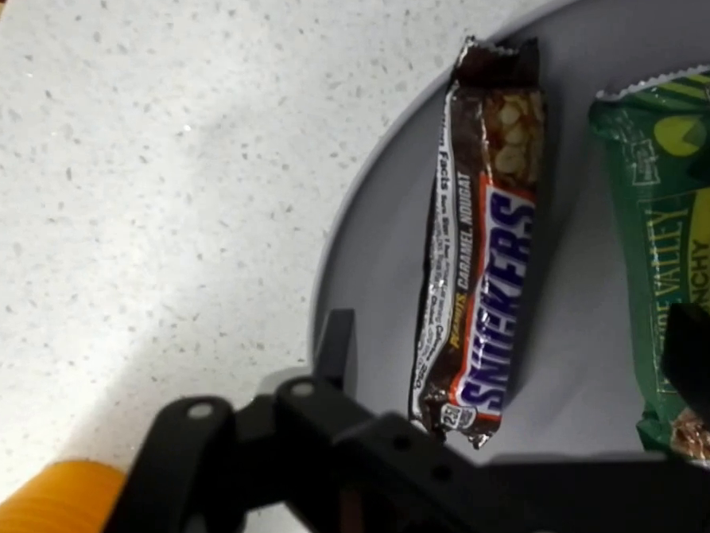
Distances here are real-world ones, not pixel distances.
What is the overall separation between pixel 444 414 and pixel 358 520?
0.105 m

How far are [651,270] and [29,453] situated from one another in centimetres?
26.2

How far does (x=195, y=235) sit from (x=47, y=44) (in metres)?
0.079

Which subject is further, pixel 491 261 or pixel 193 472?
pixel 491 261

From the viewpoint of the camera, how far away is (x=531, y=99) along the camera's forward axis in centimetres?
16.3

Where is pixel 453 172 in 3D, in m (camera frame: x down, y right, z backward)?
(-0.029, 0.030, -0.176)

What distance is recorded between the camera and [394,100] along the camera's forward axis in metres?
0.195

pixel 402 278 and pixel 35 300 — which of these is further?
pixel 35 300

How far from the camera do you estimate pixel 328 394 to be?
0.368ft

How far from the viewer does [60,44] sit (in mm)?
204

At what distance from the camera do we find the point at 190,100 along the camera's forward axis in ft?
0.670

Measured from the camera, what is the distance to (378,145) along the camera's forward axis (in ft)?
0.601

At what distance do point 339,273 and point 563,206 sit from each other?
8.1cm

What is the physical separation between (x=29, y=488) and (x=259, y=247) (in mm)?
137

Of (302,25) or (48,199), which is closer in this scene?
(302,25)

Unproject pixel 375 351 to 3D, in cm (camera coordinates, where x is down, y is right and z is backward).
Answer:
(3.2, 0.8, -21.9)

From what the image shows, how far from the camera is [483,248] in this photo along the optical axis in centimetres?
17.5

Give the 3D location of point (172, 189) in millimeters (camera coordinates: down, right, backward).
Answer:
(-28, -65, -216)

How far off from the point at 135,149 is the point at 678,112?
18.0cm

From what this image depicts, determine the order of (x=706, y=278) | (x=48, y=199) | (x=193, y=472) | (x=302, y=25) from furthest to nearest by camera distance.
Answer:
(x=48, y=199)
(x=302, y=25)
(x=706, y=278)
(x=193, y=472)

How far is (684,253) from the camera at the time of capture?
16.8cm

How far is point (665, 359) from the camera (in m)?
0.153

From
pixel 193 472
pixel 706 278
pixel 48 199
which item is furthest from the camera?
pixel 48 199
